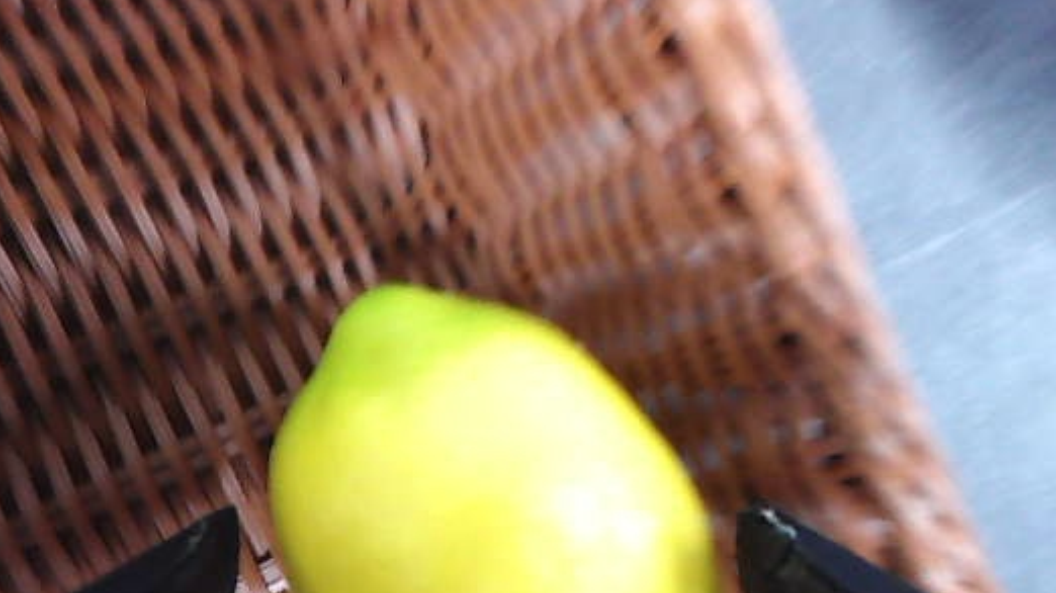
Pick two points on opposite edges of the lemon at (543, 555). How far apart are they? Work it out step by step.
Physical span ≈ 5.5 cm
Endpoints: (290, 575), (711, 543)
Apparent span = √((711 - 290)² + (575 - 543)²) = 422 px
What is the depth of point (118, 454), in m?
0.144
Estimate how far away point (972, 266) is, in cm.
21.2
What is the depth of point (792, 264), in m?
0.125
